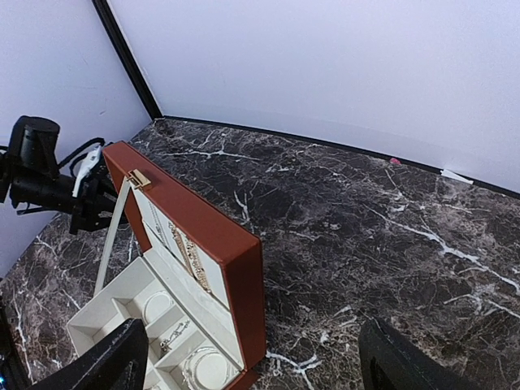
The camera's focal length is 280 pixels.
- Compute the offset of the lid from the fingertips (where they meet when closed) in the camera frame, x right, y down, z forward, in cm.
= (-1.3, -0.3, 6.2)
